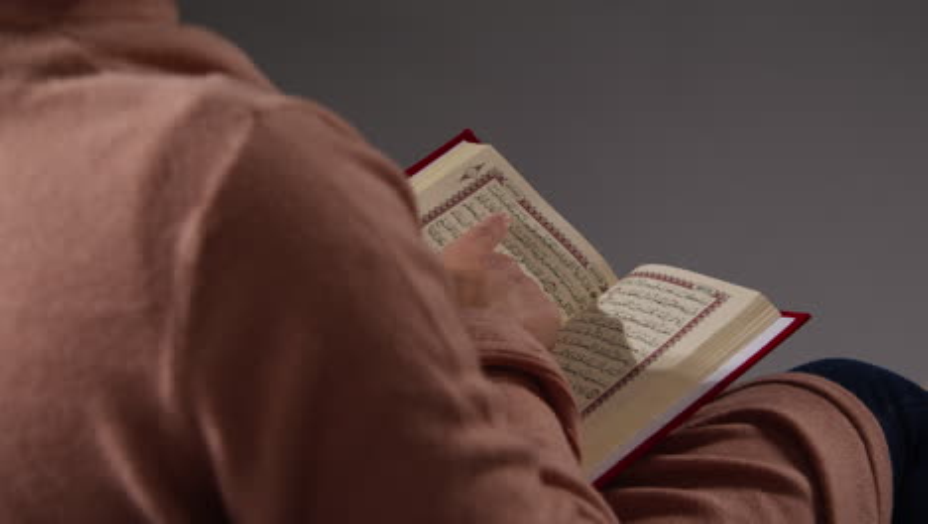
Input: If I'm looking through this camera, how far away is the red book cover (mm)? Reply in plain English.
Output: 1174 millimetres, roughly.
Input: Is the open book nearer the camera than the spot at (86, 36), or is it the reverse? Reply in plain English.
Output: Going with the spot at (86, 36).
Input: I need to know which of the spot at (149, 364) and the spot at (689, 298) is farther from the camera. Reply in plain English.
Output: The spot at (689, 298), by depth.
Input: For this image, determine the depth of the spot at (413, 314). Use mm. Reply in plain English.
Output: 807 millimetres from the camera.
